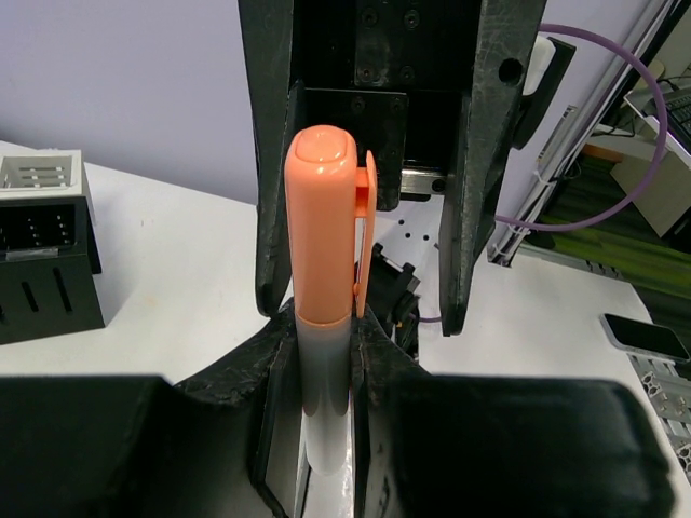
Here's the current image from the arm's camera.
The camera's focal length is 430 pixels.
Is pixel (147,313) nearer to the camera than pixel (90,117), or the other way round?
pixel (147,313)

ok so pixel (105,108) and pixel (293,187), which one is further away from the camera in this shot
pixel (105,108)

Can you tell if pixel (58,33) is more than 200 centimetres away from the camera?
Nope

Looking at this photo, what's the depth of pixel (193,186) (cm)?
82.7

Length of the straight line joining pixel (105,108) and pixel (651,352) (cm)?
105.3

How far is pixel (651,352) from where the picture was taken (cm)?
73.2

